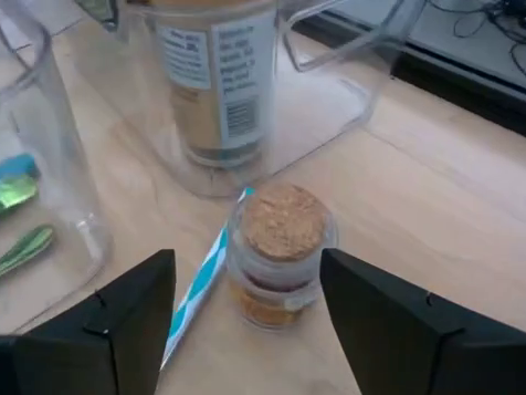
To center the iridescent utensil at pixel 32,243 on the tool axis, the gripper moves 11 centimeters left and 3 centimeters down.
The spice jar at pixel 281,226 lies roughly 2 centimeters from the fingertips.
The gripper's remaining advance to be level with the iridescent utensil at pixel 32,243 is 8 centimeters.
